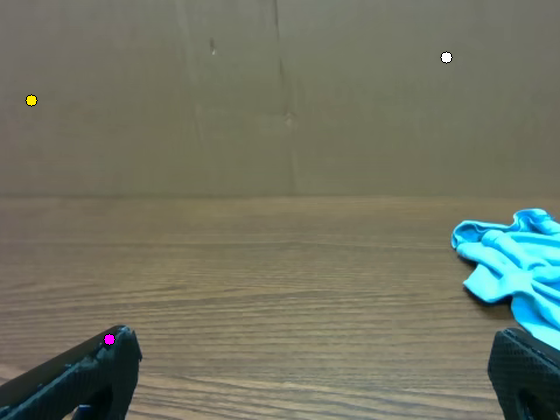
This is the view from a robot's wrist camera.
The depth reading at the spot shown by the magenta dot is 9cm.
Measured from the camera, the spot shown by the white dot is 50cm away.
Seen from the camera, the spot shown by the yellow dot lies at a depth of 67cm.
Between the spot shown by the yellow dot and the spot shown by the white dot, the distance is 67cm.
